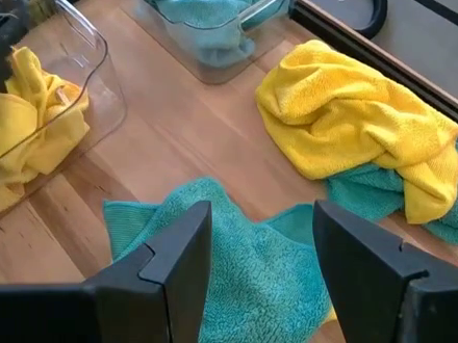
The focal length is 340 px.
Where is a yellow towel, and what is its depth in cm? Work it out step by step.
Location: (346, 120)
Edge pixels: (262, 83), (457, 184)
Apparent size = sqrt((457 - 262)**2 + (184 - 83)**2) = 220 px
Real size ~ 23.3 cm
Distance = focal length * real size / apparent size = 340 * 23.3 / 220 = 36.0 cm
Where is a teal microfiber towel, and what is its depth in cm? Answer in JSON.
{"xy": [266, 297], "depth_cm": 27.9}
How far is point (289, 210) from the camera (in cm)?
35.5
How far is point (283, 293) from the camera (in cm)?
28.7
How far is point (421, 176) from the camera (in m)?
0.331
